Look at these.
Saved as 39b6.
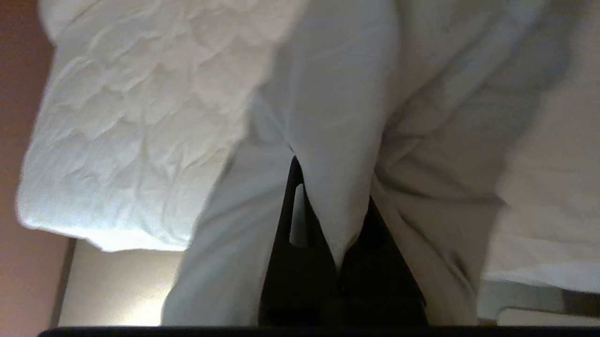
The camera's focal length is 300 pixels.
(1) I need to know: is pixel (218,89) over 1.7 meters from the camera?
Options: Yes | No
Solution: No
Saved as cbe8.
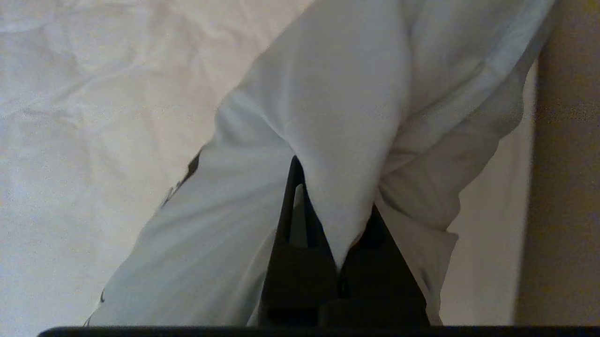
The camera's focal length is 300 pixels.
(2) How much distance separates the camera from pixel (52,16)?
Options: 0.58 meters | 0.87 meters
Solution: 0.58 meters
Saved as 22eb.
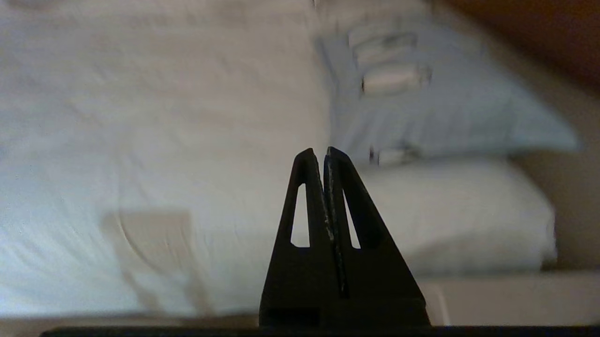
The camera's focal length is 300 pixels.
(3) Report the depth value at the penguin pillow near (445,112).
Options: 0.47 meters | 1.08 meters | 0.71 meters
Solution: 0.47 meters
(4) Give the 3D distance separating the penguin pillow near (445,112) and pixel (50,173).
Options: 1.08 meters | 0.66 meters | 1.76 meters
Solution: 0.66 meters
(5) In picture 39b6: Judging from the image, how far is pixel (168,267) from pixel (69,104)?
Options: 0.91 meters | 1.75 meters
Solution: 0.91 meters
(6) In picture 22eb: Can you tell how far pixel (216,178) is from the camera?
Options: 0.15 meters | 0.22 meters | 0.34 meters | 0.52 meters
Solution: 0.52 meters
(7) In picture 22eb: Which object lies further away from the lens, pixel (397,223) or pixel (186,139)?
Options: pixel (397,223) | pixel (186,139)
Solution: pixel (186,139)
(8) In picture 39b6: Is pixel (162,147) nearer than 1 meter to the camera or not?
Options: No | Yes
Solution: Yes
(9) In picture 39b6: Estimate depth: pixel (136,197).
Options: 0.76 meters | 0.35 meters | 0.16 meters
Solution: 0.76 meters
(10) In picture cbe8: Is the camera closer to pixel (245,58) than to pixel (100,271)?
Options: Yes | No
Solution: No
